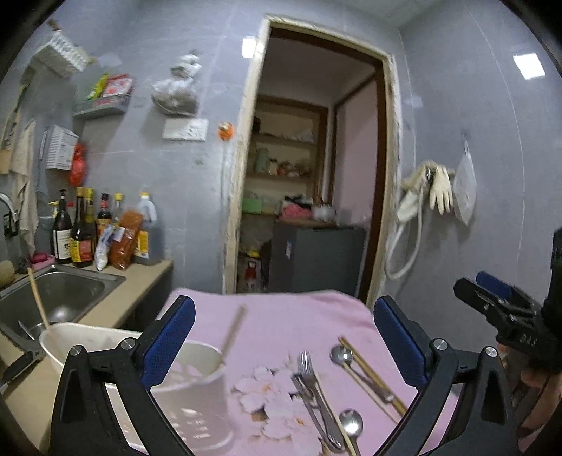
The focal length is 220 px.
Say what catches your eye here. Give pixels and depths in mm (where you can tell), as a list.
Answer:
- white utensil holder [105,336]
- steel sink [60,295]
- pink cloth [281,316]: 456 mm
- open doorway [316,168]: 2102 mm
- fork [309,379]: 277 mm

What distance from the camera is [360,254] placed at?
54.34 inches

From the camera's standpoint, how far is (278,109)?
1.99 m

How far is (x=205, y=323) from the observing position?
15.25 inches

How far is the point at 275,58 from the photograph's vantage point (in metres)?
1.41

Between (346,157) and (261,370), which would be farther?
(346,157)

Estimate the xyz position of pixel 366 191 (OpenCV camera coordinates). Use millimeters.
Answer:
(589, -318, 1408)

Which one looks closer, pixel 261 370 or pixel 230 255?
pixel 261 370

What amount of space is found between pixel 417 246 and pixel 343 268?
0.58 m

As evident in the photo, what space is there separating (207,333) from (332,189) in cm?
184.9

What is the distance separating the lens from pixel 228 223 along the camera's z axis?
2.591 feet

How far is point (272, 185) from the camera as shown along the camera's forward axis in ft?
6.99

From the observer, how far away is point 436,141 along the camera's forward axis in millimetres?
745

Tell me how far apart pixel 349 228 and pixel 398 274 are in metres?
0.53

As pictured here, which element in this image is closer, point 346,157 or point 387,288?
point 387,288

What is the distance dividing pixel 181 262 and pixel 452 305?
1094 mm

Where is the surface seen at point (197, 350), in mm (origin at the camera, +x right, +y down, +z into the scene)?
(-75, 102, 162)

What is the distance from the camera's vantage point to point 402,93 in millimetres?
837
